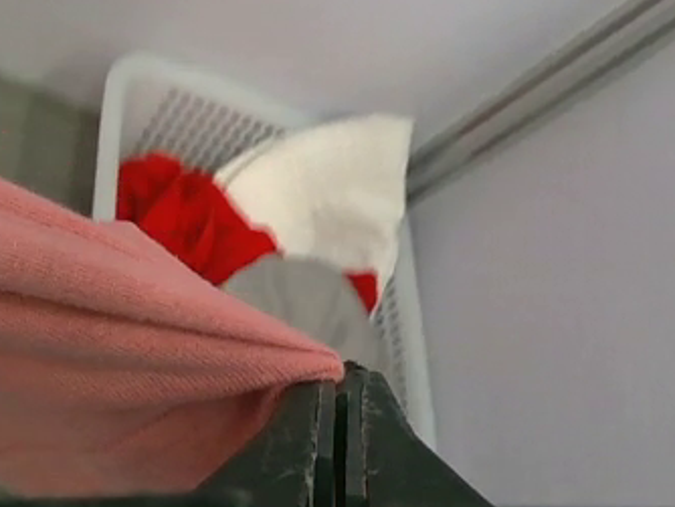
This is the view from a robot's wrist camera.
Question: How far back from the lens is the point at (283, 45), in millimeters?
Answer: 579 millimeters

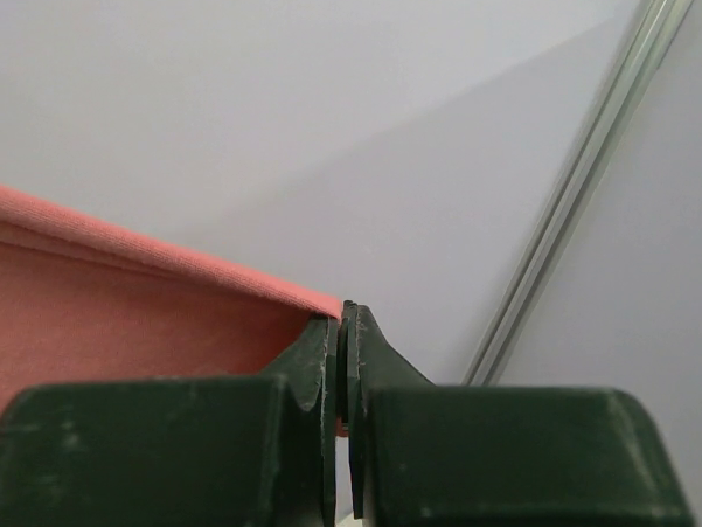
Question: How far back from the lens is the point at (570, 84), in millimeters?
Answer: 507 millimeters

